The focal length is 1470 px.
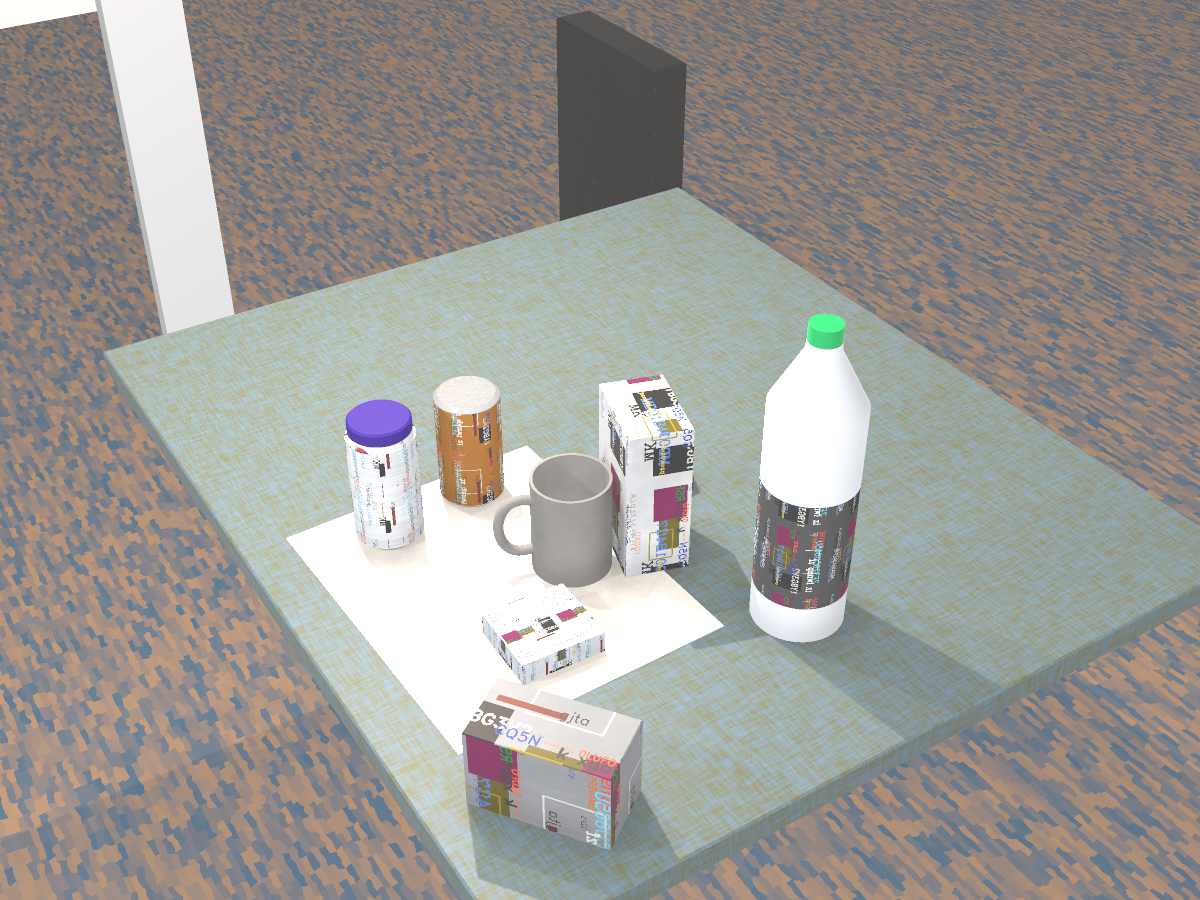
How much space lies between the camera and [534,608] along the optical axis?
1.336 meters

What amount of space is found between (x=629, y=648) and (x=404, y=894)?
1.058m

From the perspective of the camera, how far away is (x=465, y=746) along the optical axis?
44.99 inches

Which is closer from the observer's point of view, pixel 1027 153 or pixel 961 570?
pixel 961 570

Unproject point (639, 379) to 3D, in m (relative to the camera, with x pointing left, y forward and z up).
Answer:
(-0.037, 1.393, 0.067)

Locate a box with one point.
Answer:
[553,762]

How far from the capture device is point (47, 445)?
10.333 ft

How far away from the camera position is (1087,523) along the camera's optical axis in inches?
58.15

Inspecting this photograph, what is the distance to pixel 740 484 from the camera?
152.9 centimetres

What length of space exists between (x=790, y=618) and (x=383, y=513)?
39.9 cm

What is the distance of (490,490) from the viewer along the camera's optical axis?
148.8 cm

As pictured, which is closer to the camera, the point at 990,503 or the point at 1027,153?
the point at 990,503

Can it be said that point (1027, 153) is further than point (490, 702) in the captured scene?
Yes

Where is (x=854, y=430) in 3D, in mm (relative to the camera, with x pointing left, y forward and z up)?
(-210, 1209, 16)

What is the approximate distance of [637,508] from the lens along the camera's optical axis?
1.362 meters

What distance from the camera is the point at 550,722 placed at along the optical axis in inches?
45.08

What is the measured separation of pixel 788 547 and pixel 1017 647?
241 mm

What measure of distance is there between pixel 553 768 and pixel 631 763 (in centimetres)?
6.6
